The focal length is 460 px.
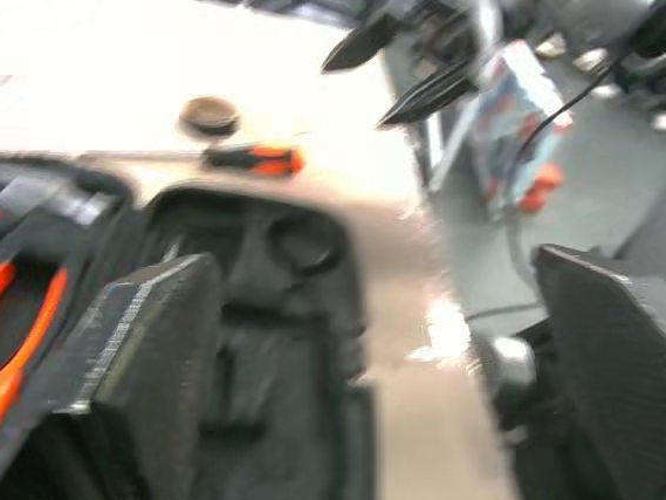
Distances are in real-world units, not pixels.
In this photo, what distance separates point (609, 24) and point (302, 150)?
9.75 inches

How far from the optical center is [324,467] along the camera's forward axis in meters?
0.222

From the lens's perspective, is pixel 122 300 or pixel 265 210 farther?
pixel 265 210

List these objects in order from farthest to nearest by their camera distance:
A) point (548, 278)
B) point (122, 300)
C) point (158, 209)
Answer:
point (158, 209) → point (548, 278) → point (122, 300)

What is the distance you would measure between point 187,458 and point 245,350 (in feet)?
0.565

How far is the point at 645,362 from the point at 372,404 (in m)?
0.181

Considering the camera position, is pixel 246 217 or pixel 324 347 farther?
pixel 246 217

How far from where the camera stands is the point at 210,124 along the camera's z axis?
401mm

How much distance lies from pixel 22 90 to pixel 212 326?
0.384 m

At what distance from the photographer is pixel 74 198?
29.0cm

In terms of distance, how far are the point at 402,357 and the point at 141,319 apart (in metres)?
0.246

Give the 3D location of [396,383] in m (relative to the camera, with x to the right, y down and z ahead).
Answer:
(0.038, 0.080, 0.279)

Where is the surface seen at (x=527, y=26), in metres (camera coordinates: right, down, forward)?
(0.138, -0.159, 0.327)

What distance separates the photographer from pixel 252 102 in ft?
1.488

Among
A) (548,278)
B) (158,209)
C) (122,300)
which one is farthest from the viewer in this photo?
(158,209)

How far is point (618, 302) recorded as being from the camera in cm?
7.4

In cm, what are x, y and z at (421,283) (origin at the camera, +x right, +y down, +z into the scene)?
(6.6, 2.5, 34.4)

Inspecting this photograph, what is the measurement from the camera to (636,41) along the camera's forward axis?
0.301 m

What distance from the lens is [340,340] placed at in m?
0.262

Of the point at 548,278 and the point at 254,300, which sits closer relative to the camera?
the point at 548,278

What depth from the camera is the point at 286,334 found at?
271 millimetres

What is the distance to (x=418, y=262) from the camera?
0.360 m

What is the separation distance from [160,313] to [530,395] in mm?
387
